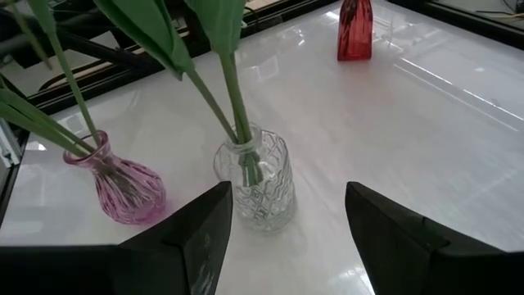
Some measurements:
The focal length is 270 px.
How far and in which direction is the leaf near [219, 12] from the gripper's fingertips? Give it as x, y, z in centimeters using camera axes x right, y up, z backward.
(-2.8, 6.9, 1.2)
